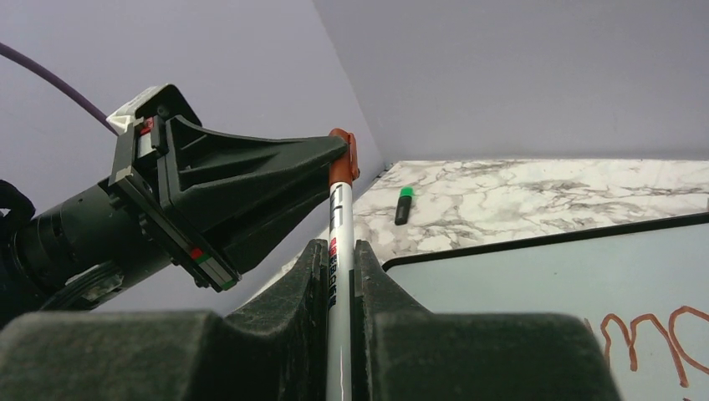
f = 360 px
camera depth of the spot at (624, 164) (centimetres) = 55.0
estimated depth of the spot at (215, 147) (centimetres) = 20.4
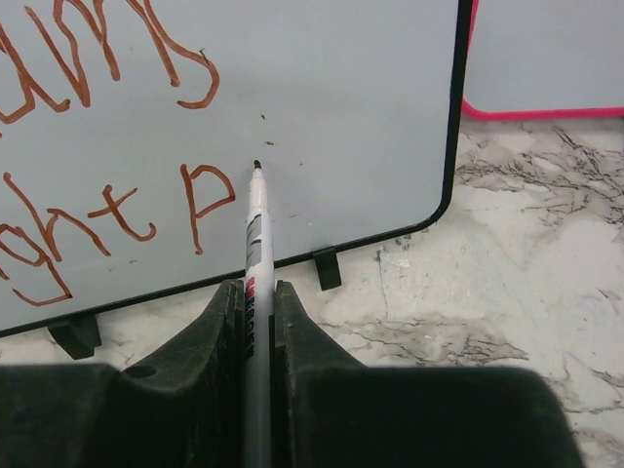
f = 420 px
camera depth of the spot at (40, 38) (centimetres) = 14.5
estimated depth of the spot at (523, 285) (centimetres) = 28.0
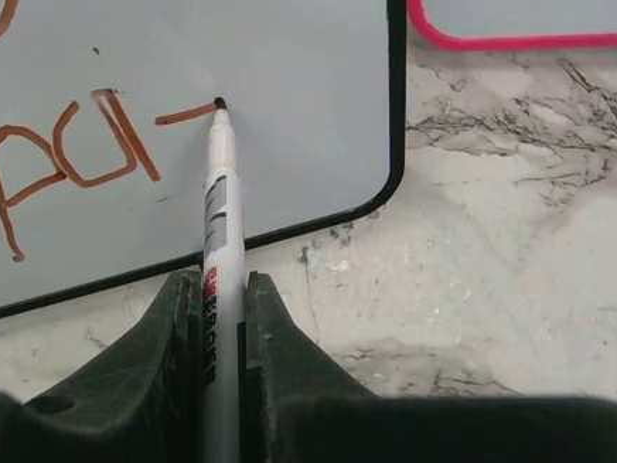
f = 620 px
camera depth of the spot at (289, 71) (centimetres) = 18.9
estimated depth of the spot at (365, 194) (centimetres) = 23.7
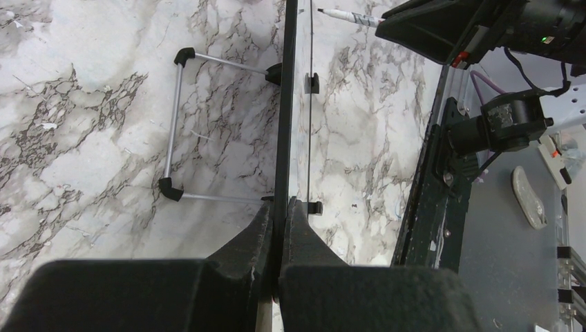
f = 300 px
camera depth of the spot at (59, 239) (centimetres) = 22.3
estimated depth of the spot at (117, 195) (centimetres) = 25.1
